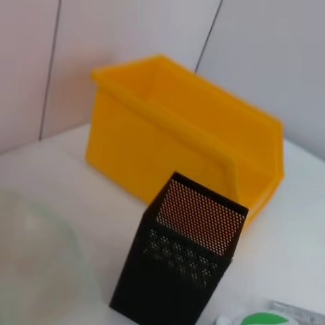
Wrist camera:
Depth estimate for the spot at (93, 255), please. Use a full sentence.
The spot at (93, 255) has a depth from the camera of 39.6 centimeters.
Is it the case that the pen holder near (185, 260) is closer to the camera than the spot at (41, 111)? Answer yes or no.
yes
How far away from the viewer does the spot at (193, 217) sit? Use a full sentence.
The depth of the spot at (193, 217) is 36.5 centimeters.
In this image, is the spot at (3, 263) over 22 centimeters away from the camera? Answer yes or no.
yes
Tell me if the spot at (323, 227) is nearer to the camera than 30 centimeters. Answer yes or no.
no
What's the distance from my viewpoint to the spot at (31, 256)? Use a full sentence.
Relative to the camera, the spot at (31, 256) sits at a depth of 35.8 centimeters.
